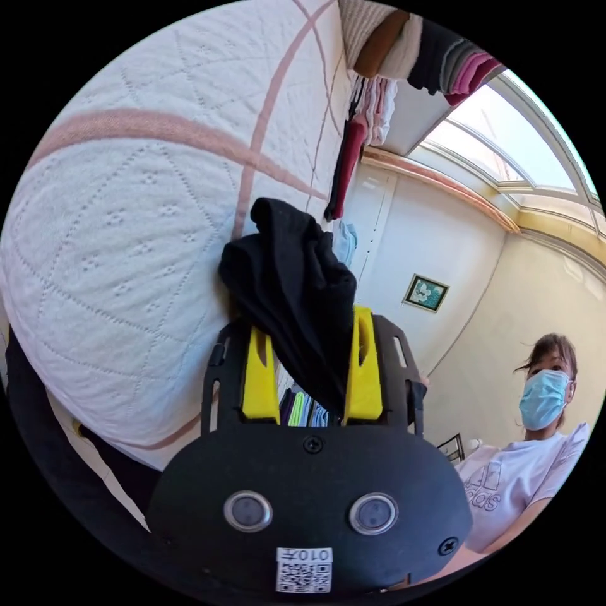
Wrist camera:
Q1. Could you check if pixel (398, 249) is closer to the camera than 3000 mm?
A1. Yes.

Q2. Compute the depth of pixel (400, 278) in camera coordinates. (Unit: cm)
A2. 205.2 cm.

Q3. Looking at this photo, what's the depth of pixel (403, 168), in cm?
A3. 126.5 cm.

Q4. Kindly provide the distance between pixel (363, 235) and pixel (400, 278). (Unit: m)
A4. 0.719 m.

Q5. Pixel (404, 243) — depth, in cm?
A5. 184.6 cm.

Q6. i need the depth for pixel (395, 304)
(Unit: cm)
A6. 223.0 cm.

